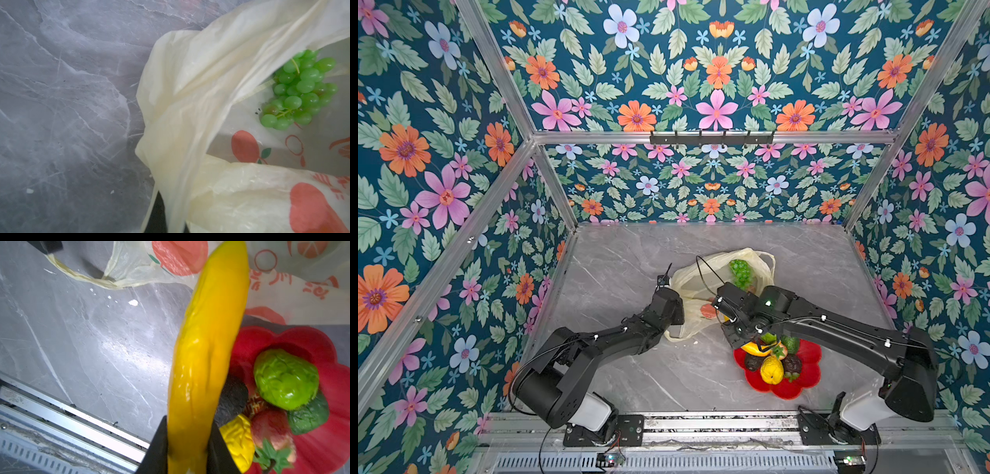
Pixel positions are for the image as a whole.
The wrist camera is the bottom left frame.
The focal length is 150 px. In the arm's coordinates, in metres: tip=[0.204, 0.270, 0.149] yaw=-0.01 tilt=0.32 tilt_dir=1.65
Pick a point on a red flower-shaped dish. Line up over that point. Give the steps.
Red flower-shaped dish: pixel (334, 371)
Going straight down, the gripper lands at: (183, 423)
Error right in the image ≈ 0.196 m
Error up in the image ≈ -0.004 m
Image right, in the arm's axes = (cos(yaw), sin(yaw)) = (cos(-0.01), sin(-0.01)) = (1.000, -0.010)
Image up, in the arm's axes = (-sin(yaw), cos(yaw)) = (0.010, 1.000)
Move = error right × image right + error up × image up = 0.196 × (1.000, -0.010) + (-0.004) × (0.010, 1.000) = (0.196, -0.006) m
Target = tip + move = (0.204, 0.270) + (0.196, -0.006) = (0.400, 0.264) m
Length of the move = √(0.196² + (-0.006)²) = 0.196 m
Already lined up (within 0.02 m)? 0.196 ≥ 0.02, so no
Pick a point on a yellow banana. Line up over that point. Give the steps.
Yellow banana: pixel (212, 339)
Going straight down, the gripper lands at: (183, 423)
Error right in the image ≈ 0.014 m
Error up in the image ≈ 0.054 m
Image right, in the arm's axes = (cos(yaw), sin(yaw)) = (cos(-0.01), sin(-0.01)) = (1.000, -0.010)
Image up, in the arm's axes = (-sin(yaw), cos(yaw)) = (0.010, 1.000)
Move = error right × image right + error up × image up = 0.014 × (1.000, -0.010) + 0.054 × (0.010, 1.000) = (0.015, 0.054) m
Target = tip + move = (0.204, 0.270) + (0.015, 0.054) = (0.219, 0.324) m
Length of the move = √(0.015² + 0.054²) = 0.056 m
Already lined up (within 0.02 m)? 0.056 ≥ 0.02, so no
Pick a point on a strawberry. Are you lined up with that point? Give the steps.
Strawberry: pixel (270, 427)
Going straight down, the gripper lands at: (183, 423)
Error right in the image ≈ 0.097 m
Error up in the image ≈ -0.054 m
Image right, in the arm's axes = (cos(yaw), sin(yaw)) = (cos(-0.01), sin(-0.01)) = (1.000, -0.010)
Image up, in the arm's axes = (-sin(yaw), cos(yaw)) = (0.010, 1.000)
Move = error right × image right + error up × image up = 0.097 × (1.000, -0.010) + (-0.054) × (0.010, 1.000) = (0.096, -0.055) m
Target = tip + move = (0.204, 0.270) + (0.096, -0.055) = (0.300, 0.215) m
Length of the move = √(0.096² + (-0.055)²) = 0.111 m
Lined up (within 0.02 m)? 0.111 ≥ 0.02, so no
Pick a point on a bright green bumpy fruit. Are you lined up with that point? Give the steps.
Bright green bumpy fruit: pixel (285, 378)
Going straight down, the gripper lands at: (183, 423)
Error right in the image ≈ 0.114 m
Error up in the image ≈ -0.003 m
Image right, in the arm's axes = (cos(yaw), sin(yaw)) = (cos(-0.01), sin(-0.01)) = (1.000, -0.010)
Image up, in the arm's axes = (-sin(yaw), cos(yaw)) = (0.010, 1.000)
Move = error right × image right + error up × image up = 0.114 × (1.000, -0.010) + (-0.003) × (0.010, 1.000) = (0.114, -0.004) m
Target = tip + move = (0.204, 0.270) + (0.114, -0.004) = (0.318, 0.266) m
Length of the move = √(0.114² + (-0.004)²) = 0.114 m
Lined up (within 0.02 m)? 0.114 ≥ 0.02, so no
